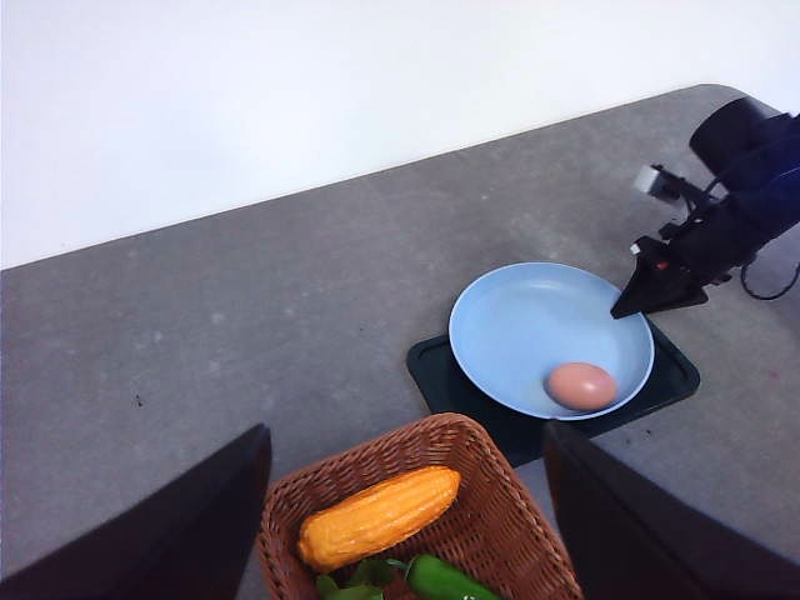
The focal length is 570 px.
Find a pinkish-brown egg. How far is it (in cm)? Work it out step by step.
Position in the image: (579, 386)
Endpoints: (546, 386), (616, 386)
Apparent size = 616 − 546 = 70 px
Actual size ≈ 6.5 cm
Distance from the camera = focal length × actual size / apparent size = 570 × 6.5 / 70 = 52.9 cm
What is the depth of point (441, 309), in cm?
67.1
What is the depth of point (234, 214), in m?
0.809
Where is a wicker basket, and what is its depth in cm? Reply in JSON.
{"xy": [493, 534], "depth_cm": 45.7}
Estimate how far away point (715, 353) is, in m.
0.618
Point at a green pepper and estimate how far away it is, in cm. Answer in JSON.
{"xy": [434, 580], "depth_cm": 41.1}
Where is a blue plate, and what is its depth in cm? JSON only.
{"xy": [526, 319], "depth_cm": 64.9}
